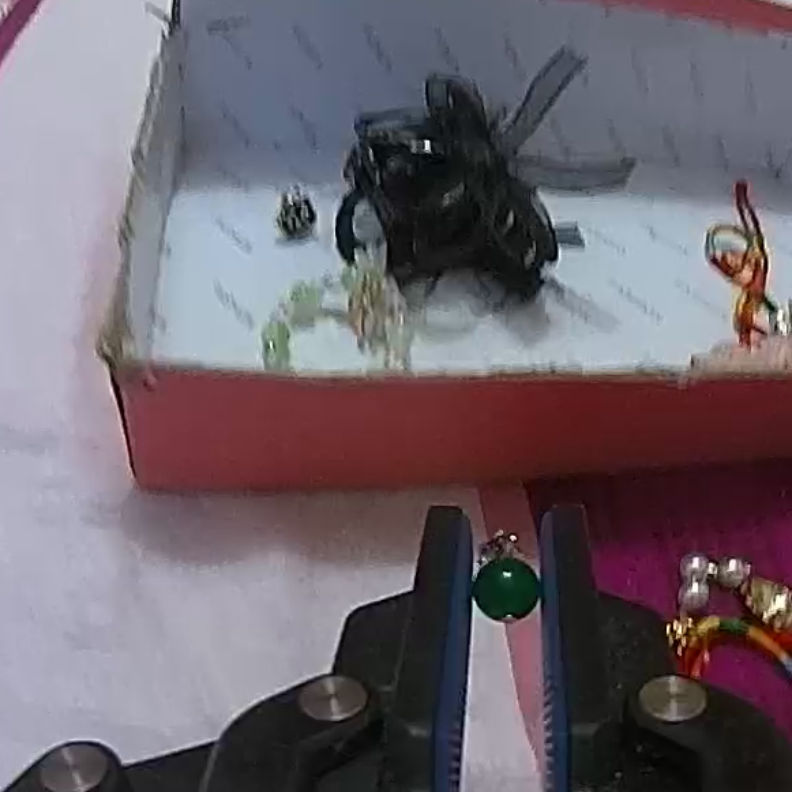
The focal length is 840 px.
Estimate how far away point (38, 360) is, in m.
0.21
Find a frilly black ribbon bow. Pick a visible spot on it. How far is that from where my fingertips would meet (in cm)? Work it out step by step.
Where the fingertips would meet: pixel (496, 547), depth ≈ 13.1 cm
Frilly black ribbon bow: pixel (442, 184), depth ≈ 24.8 cm
Forward = object depth − fingertip depth = 24.8 − 13.1 = 11.7 cm
Right of the fingertips ≈ -1.6 cm
Down from the fingertips ≈ -7.8 cm
Straight-line distance = √(forward² + right² + down²) = √(11.7² + (-1.6)² + (-7.8)²) = 14.2 cm
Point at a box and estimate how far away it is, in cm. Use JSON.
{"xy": [291, 37], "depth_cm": 27.9}
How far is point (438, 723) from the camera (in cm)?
7.7
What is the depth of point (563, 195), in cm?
31.8
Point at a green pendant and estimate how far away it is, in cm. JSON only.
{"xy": [502, 584], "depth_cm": 11.4}
